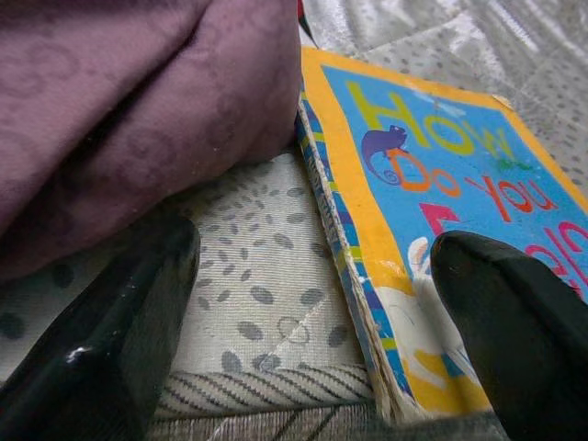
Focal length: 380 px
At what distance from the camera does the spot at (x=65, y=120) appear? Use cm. 6.7
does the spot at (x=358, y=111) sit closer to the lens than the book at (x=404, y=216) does No
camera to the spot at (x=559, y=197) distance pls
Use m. 0.191
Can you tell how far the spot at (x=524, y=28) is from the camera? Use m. 0.368
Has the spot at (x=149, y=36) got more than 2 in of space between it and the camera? Yes
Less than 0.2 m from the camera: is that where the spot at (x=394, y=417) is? Yes
